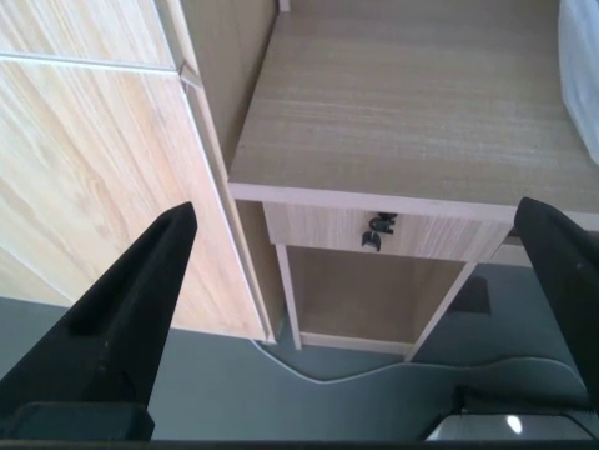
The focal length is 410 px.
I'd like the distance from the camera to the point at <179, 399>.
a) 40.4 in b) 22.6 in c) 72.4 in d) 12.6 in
a) 40.4 in
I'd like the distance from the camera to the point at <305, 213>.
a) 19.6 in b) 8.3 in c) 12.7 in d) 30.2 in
a) 19.6 in
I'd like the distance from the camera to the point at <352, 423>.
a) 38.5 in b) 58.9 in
a) 38.5 in
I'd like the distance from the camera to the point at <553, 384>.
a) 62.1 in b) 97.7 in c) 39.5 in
c) 39.5 in
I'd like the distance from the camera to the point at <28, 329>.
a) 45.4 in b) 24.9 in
a) 45.4 in
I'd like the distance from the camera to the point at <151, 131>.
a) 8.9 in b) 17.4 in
b) 17.4 in
